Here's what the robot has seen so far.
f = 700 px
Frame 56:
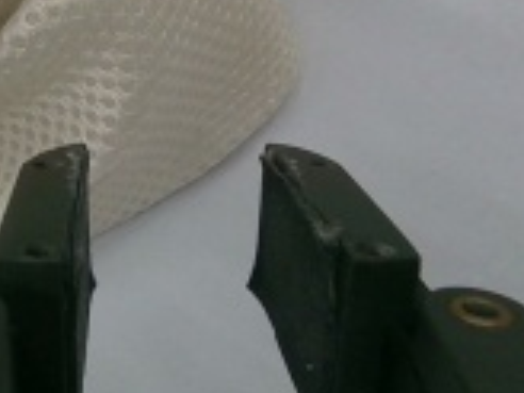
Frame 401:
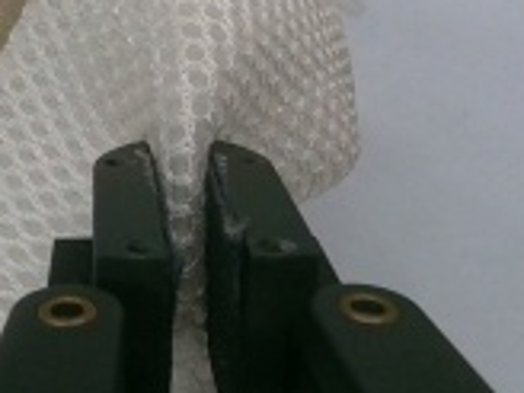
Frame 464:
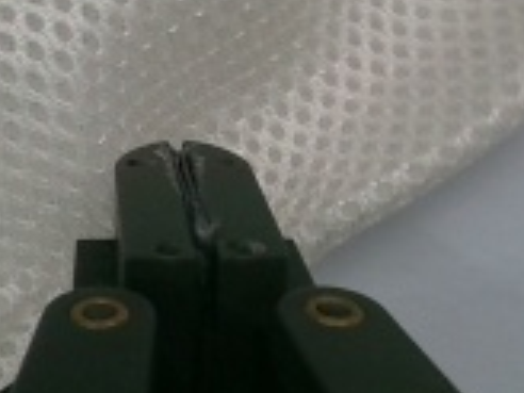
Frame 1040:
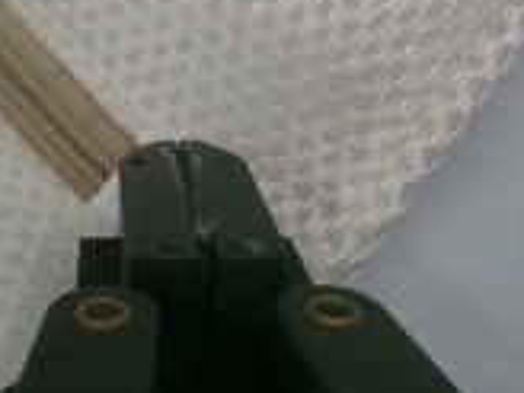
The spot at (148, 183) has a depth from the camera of 3.4 inches.
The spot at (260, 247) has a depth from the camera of 3.0 inches.
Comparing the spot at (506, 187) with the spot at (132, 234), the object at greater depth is the spot at (506, 187).
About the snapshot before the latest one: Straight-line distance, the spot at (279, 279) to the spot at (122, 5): 2.1 inches.
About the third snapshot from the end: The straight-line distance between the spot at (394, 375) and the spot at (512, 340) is 5.4 inches.
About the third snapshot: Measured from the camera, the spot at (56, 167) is 4.4 inches away.
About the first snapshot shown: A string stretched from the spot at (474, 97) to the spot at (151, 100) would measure 3.2 inches.
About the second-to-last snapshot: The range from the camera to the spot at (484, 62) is 5.3 inches.
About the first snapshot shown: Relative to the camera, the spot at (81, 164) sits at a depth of 3.9 inches.
